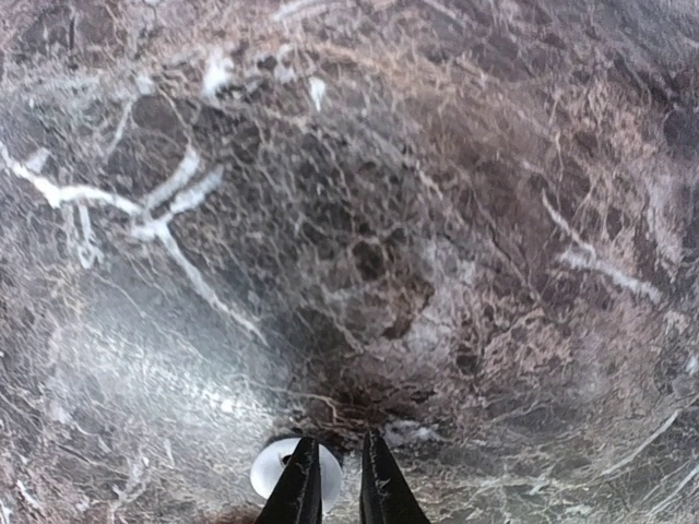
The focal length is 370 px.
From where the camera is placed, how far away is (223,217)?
0.326 ft

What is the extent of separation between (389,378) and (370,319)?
0.018 meters

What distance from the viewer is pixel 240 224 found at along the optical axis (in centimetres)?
9.9

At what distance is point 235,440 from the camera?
0.350 feet

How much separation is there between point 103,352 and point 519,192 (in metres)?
0.139

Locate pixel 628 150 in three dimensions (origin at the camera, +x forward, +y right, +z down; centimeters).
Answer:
(9.1, 9.2, -3.6)

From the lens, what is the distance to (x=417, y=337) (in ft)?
0.330

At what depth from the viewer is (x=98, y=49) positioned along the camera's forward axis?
0.095 metres

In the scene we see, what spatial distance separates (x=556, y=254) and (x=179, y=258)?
109 mm

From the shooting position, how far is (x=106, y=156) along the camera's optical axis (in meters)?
0.099

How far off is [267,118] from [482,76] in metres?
0.062

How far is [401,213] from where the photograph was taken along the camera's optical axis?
97 millimetres

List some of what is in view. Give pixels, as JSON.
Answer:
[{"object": "earbud", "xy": [271, 468]}]

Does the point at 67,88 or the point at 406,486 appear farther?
the point at 67,88

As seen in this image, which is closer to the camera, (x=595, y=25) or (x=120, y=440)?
(x=595, y=25)

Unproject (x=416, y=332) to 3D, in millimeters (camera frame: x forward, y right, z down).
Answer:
(100, 21, 19)

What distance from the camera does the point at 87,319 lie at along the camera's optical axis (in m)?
0.105
